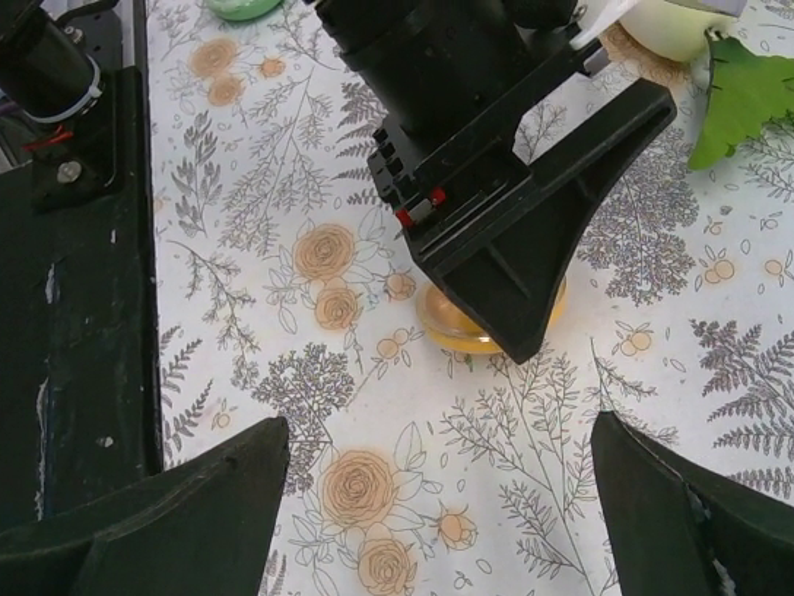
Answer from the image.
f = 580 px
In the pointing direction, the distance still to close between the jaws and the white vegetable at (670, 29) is 11 inches.
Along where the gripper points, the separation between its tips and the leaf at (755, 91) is 9 inches.
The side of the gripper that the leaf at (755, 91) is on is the right.
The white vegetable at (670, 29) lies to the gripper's right.
